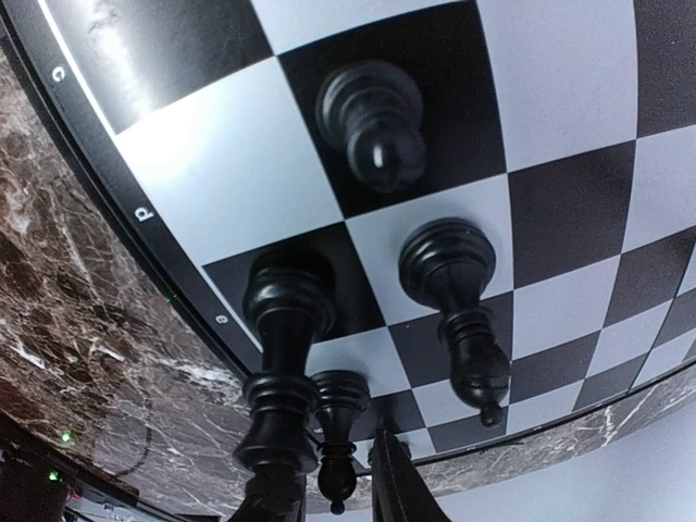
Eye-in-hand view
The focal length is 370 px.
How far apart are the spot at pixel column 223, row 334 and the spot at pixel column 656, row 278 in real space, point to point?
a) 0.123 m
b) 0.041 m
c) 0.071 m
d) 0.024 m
a) 0.123 m
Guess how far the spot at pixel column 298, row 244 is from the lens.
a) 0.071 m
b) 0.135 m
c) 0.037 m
a) 0.071 m
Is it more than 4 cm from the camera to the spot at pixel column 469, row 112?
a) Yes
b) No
a) Yes
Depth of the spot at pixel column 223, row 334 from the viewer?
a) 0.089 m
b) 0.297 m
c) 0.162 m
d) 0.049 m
a) 0.089 m
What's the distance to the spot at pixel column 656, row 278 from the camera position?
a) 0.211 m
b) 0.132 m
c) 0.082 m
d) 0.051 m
c) 0.082 m
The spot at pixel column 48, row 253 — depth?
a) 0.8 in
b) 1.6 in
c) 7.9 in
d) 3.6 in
d) 3.6 in
